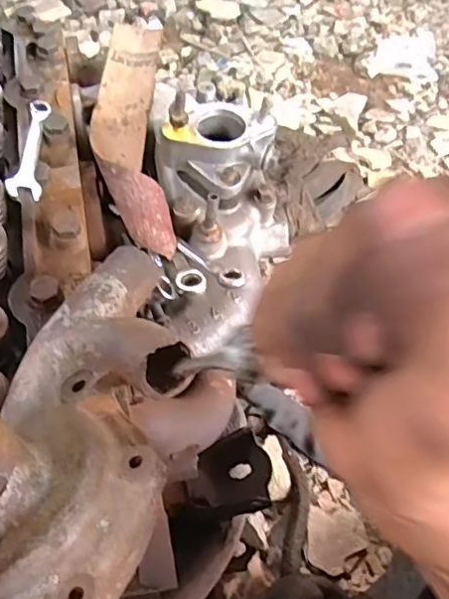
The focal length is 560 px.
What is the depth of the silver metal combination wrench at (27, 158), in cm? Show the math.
Edge pixels: (44, 101), (33, 200)
True size across the view ≈ 8.0 cm
Size in the image = √((44 - 33)² + (200 - 101)²) = 100 px
Distance from the camera = focal length × true size / size in the image = 560 × 8.0 / 100 = 44.8 cm
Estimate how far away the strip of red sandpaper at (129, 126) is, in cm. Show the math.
Edge pixels: (124, 23), (139, 247)
True size across the view ≈ 19.5 cm
Size in the image = √((139 - 124)² + (247 - 23)²) = 225 px
Distance from the camera = focal length × true size / size in the image = 560 × 19.5 / 225 = 48.5 cm
